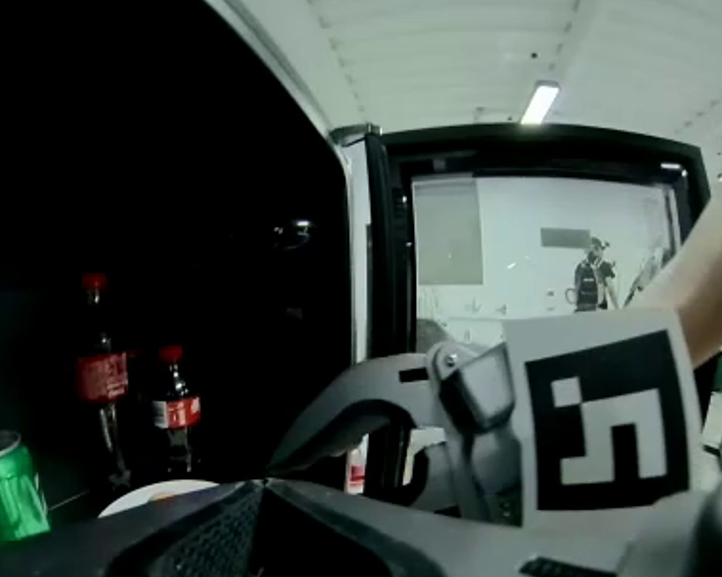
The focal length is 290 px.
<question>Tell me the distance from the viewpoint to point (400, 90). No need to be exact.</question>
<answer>9 ft</answer>
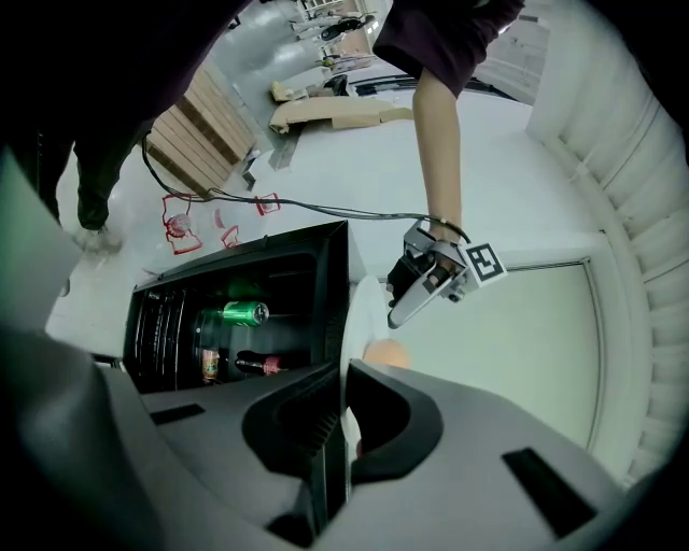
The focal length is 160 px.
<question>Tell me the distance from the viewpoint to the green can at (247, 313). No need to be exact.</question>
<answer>1 ft</answer>
